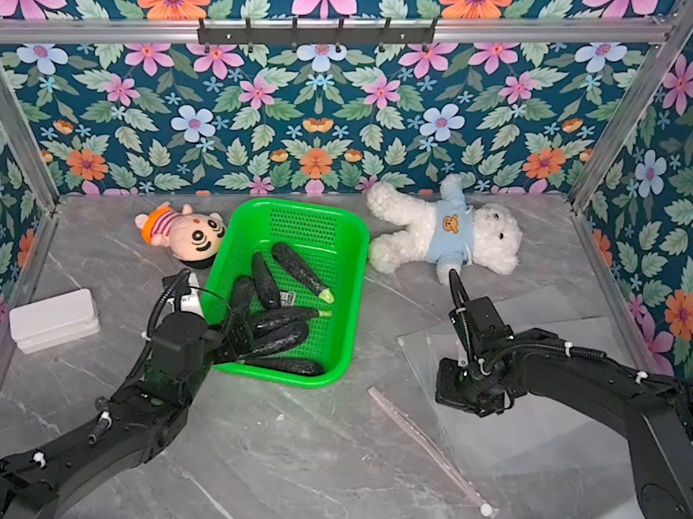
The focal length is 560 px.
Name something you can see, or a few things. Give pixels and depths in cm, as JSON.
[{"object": "clear zip-top bag pink zipper", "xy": [446, 461], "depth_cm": 86.1}]
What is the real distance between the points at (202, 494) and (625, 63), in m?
1.05
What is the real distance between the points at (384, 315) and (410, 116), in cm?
40.0
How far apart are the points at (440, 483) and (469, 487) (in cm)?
4.2
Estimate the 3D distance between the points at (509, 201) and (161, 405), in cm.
91.3
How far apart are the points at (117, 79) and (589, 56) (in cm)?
86.6
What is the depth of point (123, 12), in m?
0.94
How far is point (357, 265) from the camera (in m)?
0.99
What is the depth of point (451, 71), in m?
1.03
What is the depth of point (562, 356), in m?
0.61
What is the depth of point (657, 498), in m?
0.47
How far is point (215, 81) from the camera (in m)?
1.04
